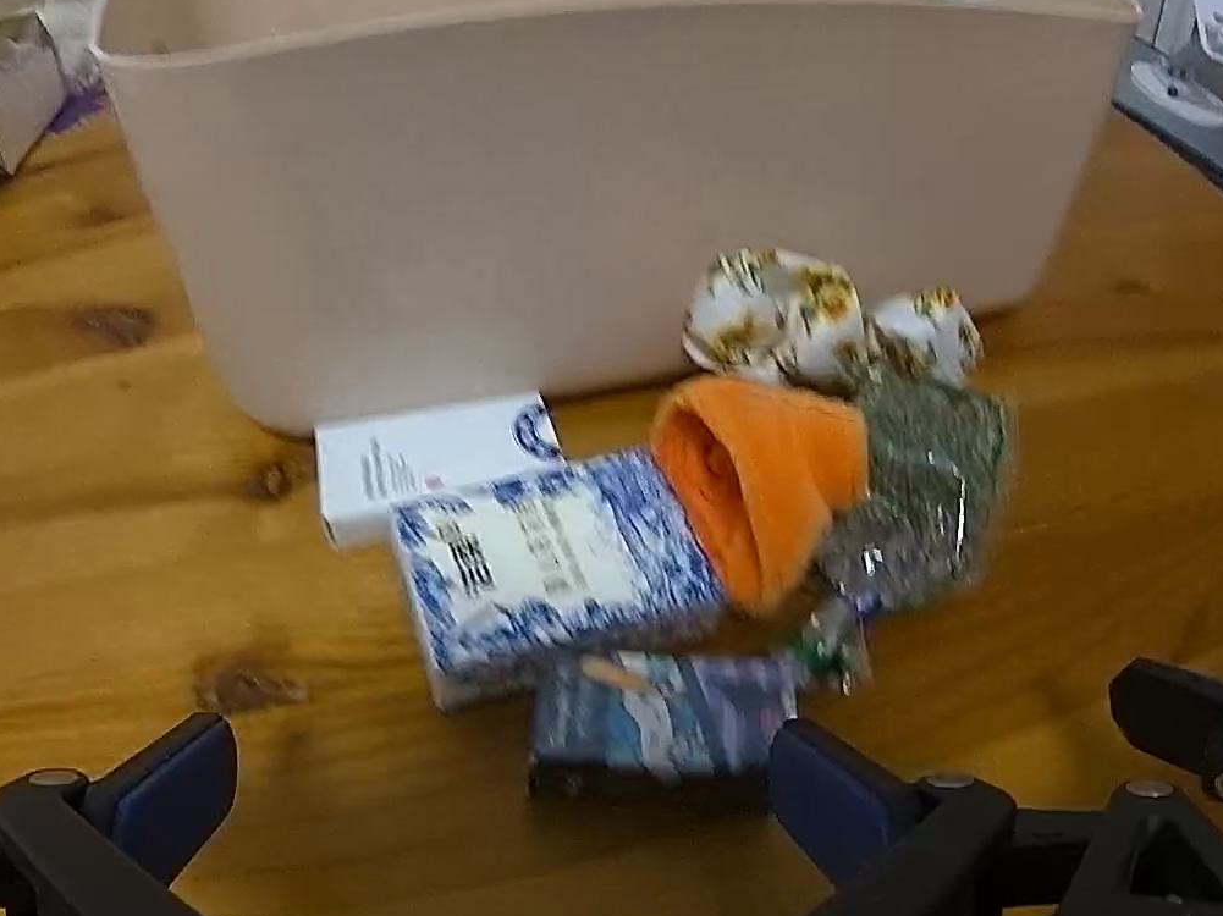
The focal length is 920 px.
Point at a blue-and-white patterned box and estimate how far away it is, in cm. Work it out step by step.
Pixel: (528, 568)
Endpoints: (413, 610), (693, 536)
Apparent size = √((693 - 413)² + (610 - 536)²) = 290 px
Actual size ≈ 6.1 cm
Depth = focal length · actual size / apparent size = 920 · 6.1 / 290 = 19.4 cm
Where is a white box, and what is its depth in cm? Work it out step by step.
Pixel: (372, 464)
Endpoints: (319, 489), (560, 449)
Apparent size = √((560 - 319)² + (489 - 449)²) = 244 px
Actual size ≈ 5.9 cm
Depth = focal length · actual size / apparent size = 920 · 5.9 / 244 = 22.2 cm
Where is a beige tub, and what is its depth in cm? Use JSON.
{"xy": [446, 138], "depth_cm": 17.3}
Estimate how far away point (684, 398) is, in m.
0.201
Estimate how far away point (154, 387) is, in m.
0.271
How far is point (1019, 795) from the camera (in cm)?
16.9
